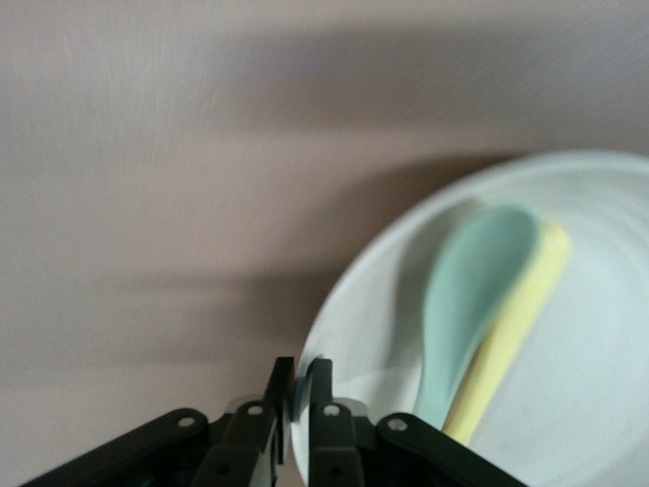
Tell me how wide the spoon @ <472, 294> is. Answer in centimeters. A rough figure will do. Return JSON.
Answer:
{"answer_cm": 3}
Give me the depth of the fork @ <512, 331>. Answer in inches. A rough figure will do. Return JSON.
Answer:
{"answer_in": 7}
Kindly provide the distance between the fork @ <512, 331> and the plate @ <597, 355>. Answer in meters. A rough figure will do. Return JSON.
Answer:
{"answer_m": 0.05}
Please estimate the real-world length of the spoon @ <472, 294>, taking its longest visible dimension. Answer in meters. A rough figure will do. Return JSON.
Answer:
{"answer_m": 0.08}
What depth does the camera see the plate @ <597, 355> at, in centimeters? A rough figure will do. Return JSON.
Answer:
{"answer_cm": 19}
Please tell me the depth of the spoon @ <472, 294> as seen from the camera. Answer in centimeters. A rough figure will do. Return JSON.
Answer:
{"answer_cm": 16}
